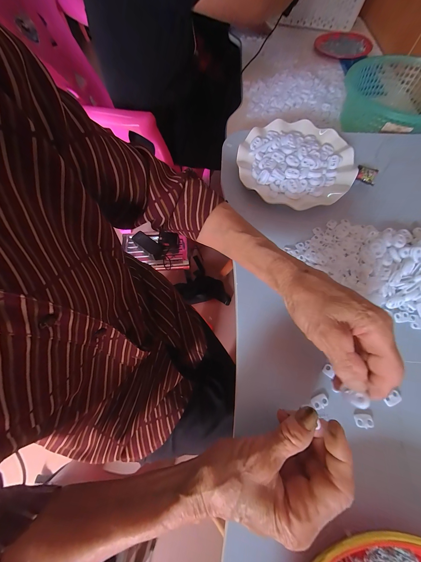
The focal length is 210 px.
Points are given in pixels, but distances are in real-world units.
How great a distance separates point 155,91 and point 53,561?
1257 millimetres

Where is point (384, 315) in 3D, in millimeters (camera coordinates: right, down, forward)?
(132, 26, 159)

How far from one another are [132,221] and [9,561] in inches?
13.08

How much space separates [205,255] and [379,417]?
0.867m

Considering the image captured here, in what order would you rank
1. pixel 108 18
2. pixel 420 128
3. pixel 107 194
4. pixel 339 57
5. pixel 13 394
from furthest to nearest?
pixel 108 18 → pixel 339 57 → pixel 420 128 → pixel 107 194 → pixel 13 394

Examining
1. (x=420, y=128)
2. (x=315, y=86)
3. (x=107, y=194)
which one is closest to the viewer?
(x=107, y=194)

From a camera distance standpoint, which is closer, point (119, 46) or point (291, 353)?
point (291, 353)

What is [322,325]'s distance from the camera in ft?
0.534

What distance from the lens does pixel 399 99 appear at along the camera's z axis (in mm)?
489

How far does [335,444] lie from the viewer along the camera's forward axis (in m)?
0.154

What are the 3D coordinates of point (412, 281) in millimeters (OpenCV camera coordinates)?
(256, 0, 265)

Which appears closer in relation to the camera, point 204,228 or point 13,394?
point 13,394

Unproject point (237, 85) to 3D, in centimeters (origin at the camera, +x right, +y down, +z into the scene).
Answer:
(12.9, -94.1, 100.9)

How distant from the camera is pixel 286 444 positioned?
0.161 metres

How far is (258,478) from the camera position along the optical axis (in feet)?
0.507

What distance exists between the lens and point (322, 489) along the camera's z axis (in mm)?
148

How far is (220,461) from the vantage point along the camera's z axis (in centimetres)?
16.8

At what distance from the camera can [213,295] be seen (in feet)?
3.257

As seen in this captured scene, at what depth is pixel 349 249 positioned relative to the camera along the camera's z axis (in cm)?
29.1

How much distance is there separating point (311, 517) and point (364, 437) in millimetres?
117

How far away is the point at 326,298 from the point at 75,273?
23.4 cm

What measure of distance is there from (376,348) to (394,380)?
0.088 feet

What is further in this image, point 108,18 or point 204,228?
point 108,18
